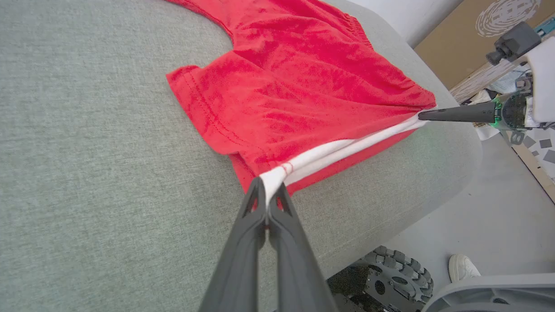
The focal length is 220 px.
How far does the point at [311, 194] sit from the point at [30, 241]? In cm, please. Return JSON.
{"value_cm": 18}
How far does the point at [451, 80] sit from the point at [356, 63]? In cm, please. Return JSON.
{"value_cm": 89}
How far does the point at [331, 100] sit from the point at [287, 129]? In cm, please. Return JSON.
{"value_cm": 8}
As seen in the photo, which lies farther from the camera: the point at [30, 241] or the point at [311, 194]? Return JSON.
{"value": "point at [311, 194]"}
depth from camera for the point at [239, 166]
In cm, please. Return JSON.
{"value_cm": 17}
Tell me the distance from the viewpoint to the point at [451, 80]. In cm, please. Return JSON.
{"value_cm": 89}
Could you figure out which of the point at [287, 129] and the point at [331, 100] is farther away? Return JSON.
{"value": "point at [331, 100]"}
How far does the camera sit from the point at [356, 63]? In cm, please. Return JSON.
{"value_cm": 28}
